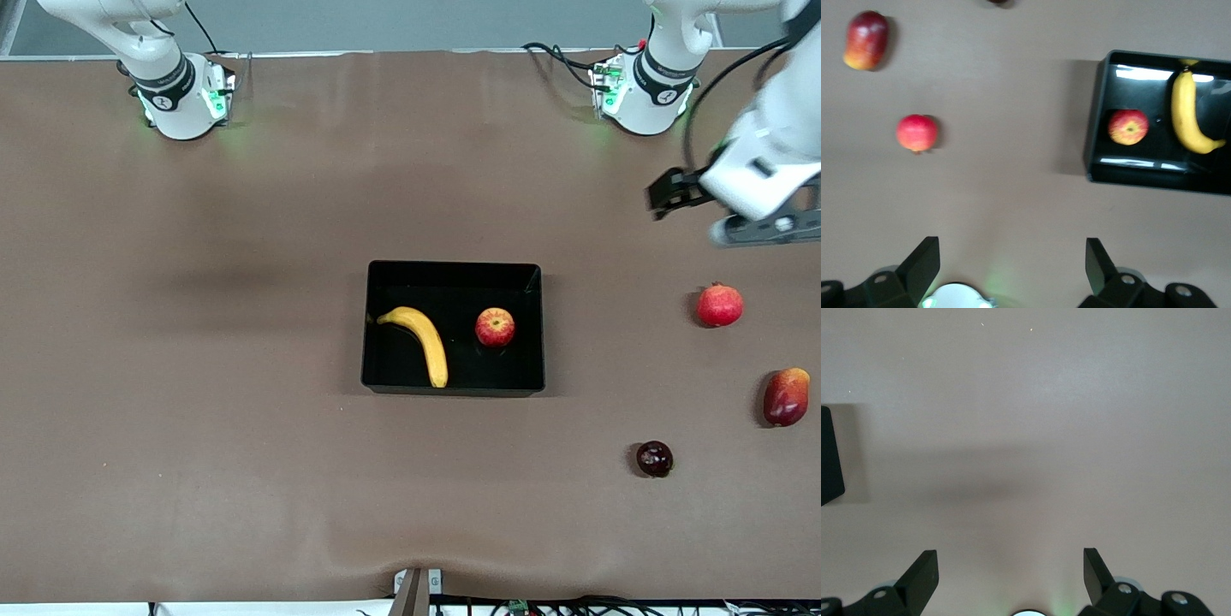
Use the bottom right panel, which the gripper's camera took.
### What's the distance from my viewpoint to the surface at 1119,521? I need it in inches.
24.8 in

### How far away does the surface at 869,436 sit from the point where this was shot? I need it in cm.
60.7 cm

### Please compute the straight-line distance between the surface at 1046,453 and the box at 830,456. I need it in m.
0.518 m

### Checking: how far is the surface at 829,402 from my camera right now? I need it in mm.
592 mm

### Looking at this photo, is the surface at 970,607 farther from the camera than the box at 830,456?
yes

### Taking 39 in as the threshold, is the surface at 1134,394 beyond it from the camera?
no

